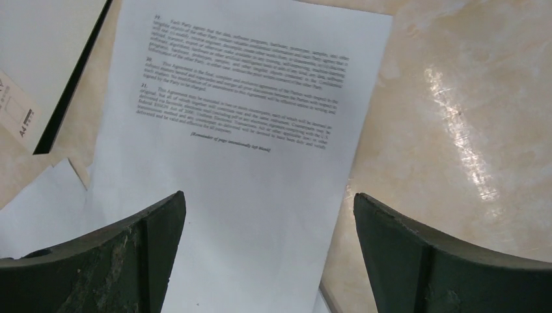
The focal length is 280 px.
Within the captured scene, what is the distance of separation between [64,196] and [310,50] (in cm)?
36.1

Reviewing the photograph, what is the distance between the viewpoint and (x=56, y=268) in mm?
60

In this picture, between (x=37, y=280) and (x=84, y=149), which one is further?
(x=84, y=149)

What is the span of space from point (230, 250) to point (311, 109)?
0.169 meters

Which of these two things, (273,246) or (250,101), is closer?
(250,101)

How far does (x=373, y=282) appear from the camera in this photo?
0.119m

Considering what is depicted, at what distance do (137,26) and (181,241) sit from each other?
0.231m

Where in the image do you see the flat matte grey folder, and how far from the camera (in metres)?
[39,59], 0.320 metres

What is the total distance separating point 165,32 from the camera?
0.883 ft

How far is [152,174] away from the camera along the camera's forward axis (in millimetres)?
310

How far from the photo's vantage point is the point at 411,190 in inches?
8.97

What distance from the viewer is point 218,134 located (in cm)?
27.3

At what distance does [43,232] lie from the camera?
39.6cm

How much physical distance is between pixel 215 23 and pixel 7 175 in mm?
386

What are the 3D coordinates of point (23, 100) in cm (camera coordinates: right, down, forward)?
(-29.8, -6.8, 32.8)

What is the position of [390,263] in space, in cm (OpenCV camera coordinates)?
(4.2, 3.8, 10.2)

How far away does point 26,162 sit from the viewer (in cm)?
37.6

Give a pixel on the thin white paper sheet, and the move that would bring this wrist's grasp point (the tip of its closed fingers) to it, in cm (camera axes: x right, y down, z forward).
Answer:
(261, 182), offset (-1.0, 0.3, 12.0)

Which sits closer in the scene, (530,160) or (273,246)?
(530,160)
